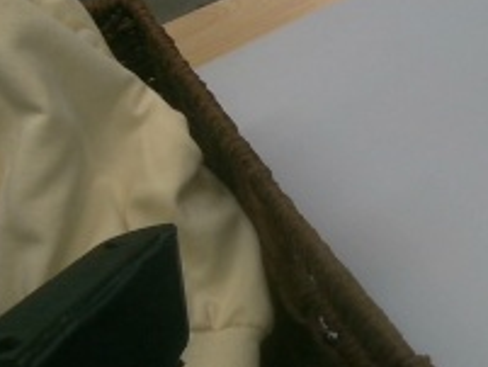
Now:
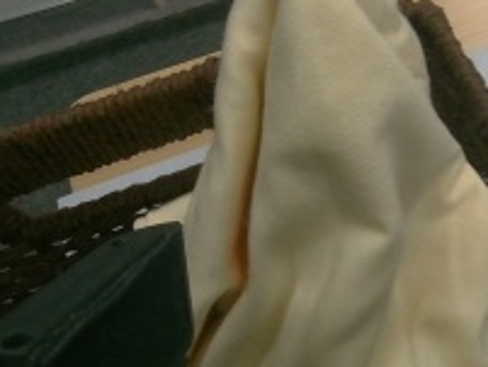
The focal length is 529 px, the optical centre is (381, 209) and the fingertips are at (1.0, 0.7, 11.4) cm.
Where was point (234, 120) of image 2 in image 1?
out of view
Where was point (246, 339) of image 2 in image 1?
out of view
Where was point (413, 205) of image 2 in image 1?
[106, 118]
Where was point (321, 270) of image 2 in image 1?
[12, 151]
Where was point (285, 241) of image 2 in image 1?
out of view
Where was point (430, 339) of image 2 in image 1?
[140, 212]
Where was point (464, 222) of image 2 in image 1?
[151, 127]
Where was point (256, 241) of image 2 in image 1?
out of view
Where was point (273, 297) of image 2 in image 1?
out of view
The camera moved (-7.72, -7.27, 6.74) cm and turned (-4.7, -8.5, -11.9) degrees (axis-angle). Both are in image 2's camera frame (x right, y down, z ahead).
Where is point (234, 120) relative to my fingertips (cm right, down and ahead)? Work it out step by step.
Same point in image 1: out of view, so can't triangulate
Depth ≈ 12.0 cm
Right of the camera = (x − centre x) × depth ÷ focal length = (234 − 381) × 12.0 ÷ 529 = -3.3 cm
Down from the camera = (y − centre y) × depth ÷ focal length = (120 − 209) × 12.0 ÷ 529 = -2.0 cm
Offset = (right, down, depth) − fingertips = (-3.3, -2.0, 12.0) − (1.0, 0.7, 11.4) = (-4.3, -2.7, 0.6) cm
Would closing now pinch that exact spot? no
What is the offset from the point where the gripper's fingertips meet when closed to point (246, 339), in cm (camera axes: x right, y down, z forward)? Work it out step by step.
Same point in image 1: out of view, so can't triangulate
Depth ≈ 13.8 cm
Right of the camera = (x − centre x) × depth ÷ focal length = (246 − 381) × 13.8 ÷ 529 = -3.5 cm
Down from the camera = (y − centre y) × depth ÷ focal length = (339 − 209) × 13.8 ÷ 529 = 3.4 cm
Offset = (right, down, depth) − fingertips = (-3.5, 3.4, 13.8) − (1.0, 0.7, 11.4) = (-4.5, 2.7, 2.4) cm
Would closing now pinch that exact spot? no
